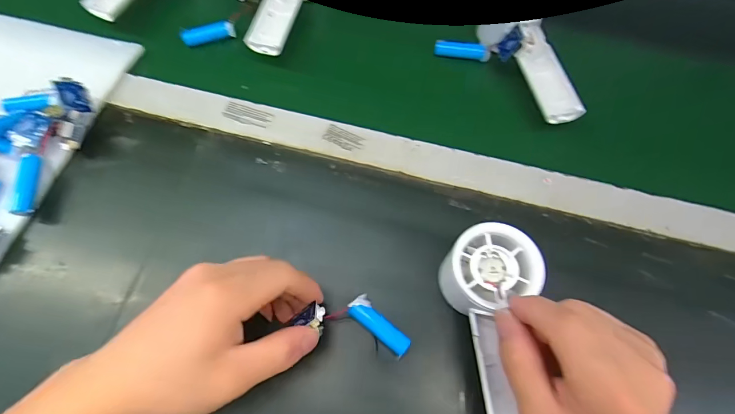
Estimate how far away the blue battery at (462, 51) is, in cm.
37.8
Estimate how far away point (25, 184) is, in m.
0.29
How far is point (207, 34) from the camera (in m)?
0.37
